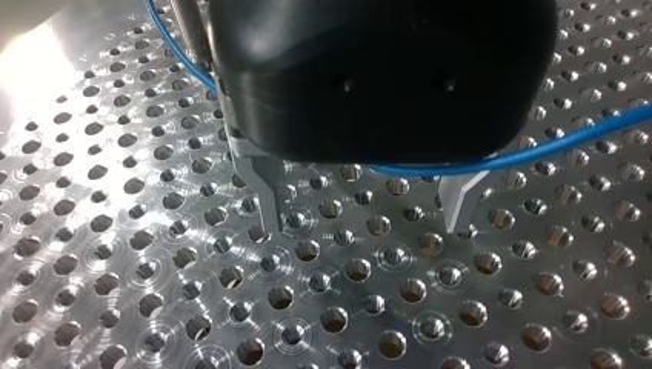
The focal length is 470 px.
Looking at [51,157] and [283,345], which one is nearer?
[283,345]

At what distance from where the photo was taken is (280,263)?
0.554 ft

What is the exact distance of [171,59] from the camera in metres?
0.245

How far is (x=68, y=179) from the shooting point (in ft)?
0.658

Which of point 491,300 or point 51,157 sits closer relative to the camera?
point 491,300

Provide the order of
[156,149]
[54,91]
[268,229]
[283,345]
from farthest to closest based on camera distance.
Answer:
[54,91] → [156,149] → [268,229] → [283,345]

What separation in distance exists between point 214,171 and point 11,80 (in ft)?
0.446

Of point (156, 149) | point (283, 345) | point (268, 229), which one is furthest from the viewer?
point (156, 149)

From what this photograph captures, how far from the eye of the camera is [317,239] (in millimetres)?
174

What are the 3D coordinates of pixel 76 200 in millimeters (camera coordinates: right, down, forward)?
(-105, 1, 193)

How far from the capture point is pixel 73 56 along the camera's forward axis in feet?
0.828

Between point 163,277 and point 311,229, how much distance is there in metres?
0.056

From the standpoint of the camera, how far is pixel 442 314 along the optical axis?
0.154 m

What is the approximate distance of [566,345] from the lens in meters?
0.145

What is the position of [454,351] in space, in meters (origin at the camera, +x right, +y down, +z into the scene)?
(0.038, 0.048, 0.146)

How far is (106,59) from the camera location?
0.249 m

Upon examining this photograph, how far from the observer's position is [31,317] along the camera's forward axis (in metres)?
0.163

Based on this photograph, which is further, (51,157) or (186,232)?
(51,157)

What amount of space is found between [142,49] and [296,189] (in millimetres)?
131

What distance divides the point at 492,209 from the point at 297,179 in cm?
7.7

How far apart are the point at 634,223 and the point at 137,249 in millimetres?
183

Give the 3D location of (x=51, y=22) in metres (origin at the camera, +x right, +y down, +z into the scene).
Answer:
(-0.164, -0.103, 0.274)

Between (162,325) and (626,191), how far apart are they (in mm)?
175
